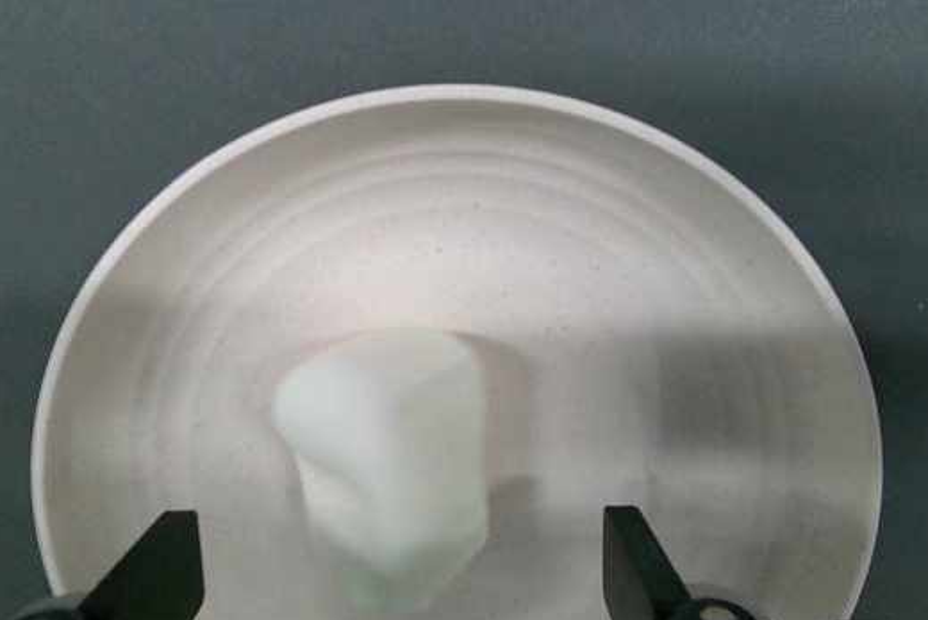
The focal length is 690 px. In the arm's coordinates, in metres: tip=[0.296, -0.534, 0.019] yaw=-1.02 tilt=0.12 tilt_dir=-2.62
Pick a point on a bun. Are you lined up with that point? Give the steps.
Bun: at (388, 474)
Where the gripper would land: (409, 507)
Error right in the picture ~ -0.005 m
Error up in the picture ~ 0.009 m
Picture right, in the arm's axes = (cos(yaw), sin(yaw)) = (cos(-1.02), sin(-1.02)) = (0.523, -0.852)
Picture up, in the arm's axes = (-sin(yaw), cos(yaw)) = (0.852, 0.523)
Move = error right * picture right + error up * picture up = -0.005 * (0.523, -0.852) + 0.009 * (0.852, 0.523) = (0.005, 0.009) m
Goal = tip + move = (0.296, -0.534) + (0.005, 0.009) = (0.301, -0.525) m
Distance to move = sqrt(0.005**2 + 0.009**2) = 0.010 m
Lined up (within 0.02 m)? 0.010 < 0.02, so yes
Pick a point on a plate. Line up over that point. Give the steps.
Plate: at (191, 302)
Where the gripper would land: (409, 507)
Error right in the picture ~ -0.052 m
Error up in the picture ~ 0.057 m
Picture right, in the arm's axes = (cos(yaw), sin(yaw)) = (cos(-1.02), sin(-1.02)) = (0.523, -0.852)
Picture up, in the arm's axes = (-sin(yaw), cos(yaw)) = (0.852, 0.523)
Move = error right * picture right + error up * picture up = -0.052 * (0.523, -0.852) + 0.057 * (0.852, 0.523) = (0.021, 0.074) m
Goal = tip + move = (0.296, -0.534) + (0.021, 0.074) = (0.317, -0.460) m
Distance to move = sqrt(0.021**2 + 0.074**2) = 0.077 m
Lined up already (within 0.02 m)? 0.077 >= 0.02, so no
